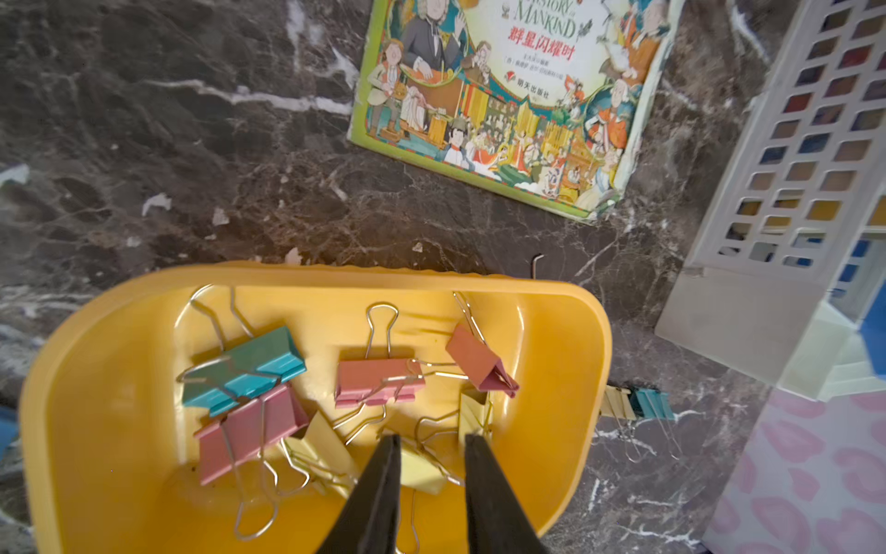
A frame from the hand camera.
Is the pink binder clip seen at [374, 382] positioned right of where the gripper is? Reply YES or NO. Answer: NO
Tell me: right or left, which direction moves the gripper away from the teal binder clip seen at [260, 364]? Answer: Right
